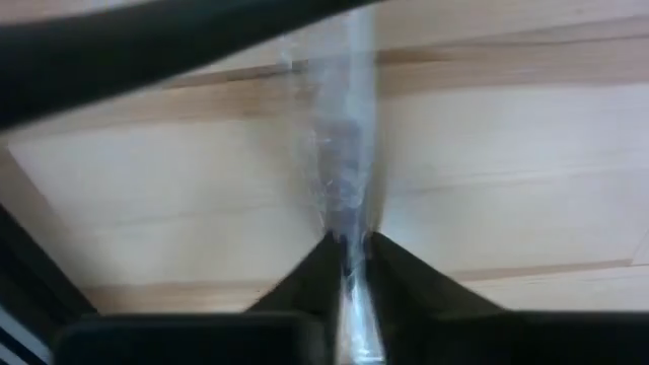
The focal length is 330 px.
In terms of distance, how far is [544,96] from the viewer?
0.249ft

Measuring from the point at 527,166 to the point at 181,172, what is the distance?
104 mm

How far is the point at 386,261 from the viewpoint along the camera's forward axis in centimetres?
8.3

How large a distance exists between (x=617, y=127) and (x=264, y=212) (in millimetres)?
107

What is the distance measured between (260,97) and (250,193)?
1.32 inches

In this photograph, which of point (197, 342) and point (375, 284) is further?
point (375, 284)

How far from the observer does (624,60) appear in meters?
0.076

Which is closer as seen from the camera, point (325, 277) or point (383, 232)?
point (325, 277)

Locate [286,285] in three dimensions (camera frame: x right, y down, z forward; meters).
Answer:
(-0.008, 0.021, 0.068)

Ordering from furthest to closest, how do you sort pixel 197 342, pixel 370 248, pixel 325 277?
pixel 370 248, pixel 325 277, pixel 197 342

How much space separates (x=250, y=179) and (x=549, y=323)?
92 millimetres

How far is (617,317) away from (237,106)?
0.310 feet

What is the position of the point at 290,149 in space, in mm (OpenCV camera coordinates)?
(-12, -12, 105)

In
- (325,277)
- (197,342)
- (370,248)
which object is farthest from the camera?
(370,248)

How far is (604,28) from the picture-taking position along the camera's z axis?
73 mm

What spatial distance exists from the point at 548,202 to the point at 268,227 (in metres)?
0.091

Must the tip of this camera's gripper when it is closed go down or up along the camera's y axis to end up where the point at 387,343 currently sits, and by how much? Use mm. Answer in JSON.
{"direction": "down", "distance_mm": 21}

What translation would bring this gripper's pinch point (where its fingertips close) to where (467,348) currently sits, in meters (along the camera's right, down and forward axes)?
(0.010, 0.004, -0.064)

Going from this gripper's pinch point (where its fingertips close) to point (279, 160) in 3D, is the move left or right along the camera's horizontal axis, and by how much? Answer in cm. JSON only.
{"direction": "left", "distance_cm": 2.6}

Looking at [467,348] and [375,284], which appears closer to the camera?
[467,348]

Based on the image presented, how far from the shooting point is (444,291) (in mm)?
66

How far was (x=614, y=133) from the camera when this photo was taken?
8.6 cm

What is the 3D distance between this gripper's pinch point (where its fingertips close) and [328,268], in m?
0.034

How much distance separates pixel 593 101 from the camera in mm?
81

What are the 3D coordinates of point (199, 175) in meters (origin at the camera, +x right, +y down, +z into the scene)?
(-0.043, -0.003, 0.110)

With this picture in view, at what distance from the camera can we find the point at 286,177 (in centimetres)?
11.1

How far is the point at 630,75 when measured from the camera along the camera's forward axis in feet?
0.256
